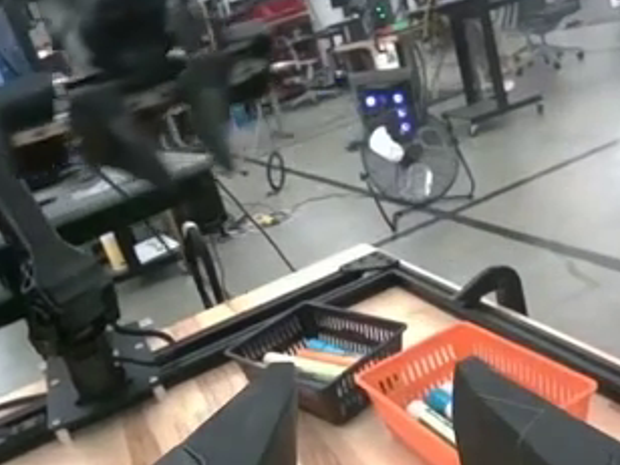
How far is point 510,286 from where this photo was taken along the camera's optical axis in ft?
2.236

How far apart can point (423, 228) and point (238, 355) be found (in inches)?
109.03

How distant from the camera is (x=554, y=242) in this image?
278.1 centimetres

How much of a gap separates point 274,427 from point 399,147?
361.3cm

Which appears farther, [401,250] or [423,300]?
[401,250]

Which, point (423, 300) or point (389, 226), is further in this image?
point (389, 226)

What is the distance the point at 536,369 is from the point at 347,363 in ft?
0.610

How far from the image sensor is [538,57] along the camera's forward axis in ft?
17.286

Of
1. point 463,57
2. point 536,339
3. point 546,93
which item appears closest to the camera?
point 536,339

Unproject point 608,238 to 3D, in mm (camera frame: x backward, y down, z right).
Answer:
(-2675, 28, 1231)

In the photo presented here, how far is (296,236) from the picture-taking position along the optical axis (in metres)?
3.739

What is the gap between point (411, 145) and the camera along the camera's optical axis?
3623mm

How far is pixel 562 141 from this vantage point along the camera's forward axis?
3970 mm

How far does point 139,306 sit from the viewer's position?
3.189 meters

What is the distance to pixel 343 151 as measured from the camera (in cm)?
471.1

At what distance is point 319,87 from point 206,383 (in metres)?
4.441

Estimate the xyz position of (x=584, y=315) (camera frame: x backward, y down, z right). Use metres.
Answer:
(-2.201, 0.283, 0.936)

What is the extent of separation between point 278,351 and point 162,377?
13.8 cm

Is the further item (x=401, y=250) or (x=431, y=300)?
(x=401, y=250)

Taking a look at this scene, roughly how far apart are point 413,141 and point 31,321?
314.4 cm

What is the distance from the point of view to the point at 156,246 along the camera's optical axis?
3.686 meters

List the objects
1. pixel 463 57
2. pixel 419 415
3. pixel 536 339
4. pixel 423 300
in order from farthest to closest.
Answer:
pixel 463 57, pixel 423 300, pixel 536 339, pixel 419 415

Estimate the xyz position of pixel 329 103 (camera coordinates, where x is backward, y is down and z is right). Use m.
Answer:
(-4.976, -0.961, 0.145)
